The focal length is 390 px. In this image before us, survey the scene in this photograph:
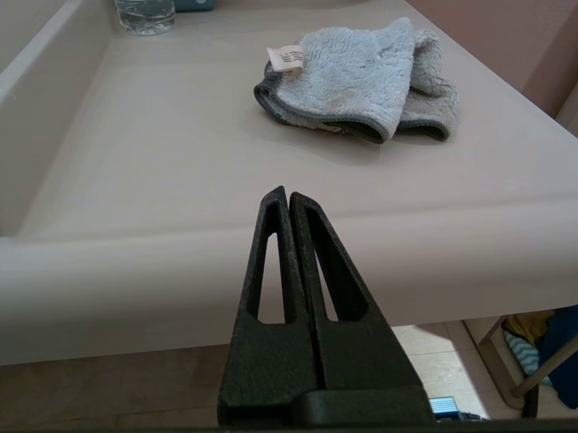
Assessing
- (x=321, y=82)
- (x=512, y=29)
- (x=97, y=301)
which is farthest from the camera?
(x=512, y=29)

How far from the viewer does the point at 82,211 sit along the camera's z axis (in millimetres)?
223

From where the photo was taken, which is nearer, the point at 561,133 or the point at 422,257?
the point at 422,257

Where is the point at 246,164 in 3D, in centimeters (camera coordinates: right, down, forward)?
(-2.9, -3.5, 26.0)

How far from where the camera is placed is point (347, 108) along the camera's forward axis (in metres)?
0.26

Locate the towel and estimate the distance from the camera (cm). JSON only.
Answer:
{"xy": [358, 79], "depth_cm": 26.6}

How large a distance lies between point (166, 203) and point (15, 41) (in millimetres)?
334

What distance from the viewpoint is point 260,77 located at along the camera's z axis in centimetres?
35.0

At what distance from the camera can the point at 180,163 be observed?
25.8 centimetres

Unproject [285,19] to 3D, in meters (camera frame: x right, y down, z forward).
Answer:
(-0.005, -0.233, 0.459)

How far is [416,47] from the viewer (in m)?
0.30

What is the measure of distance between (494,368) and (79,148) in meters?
1.09

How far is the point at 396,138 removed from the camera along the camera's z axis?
0.951 ft

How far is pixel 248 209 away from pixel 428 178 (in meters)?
0.12

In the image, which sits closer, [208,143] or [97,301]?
[97,301]

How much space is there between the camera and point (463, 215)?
0.746 feet

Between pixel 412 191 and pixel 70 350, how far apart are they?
0.22 metres

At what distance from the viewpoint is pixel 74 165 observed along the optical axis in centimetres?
25.4
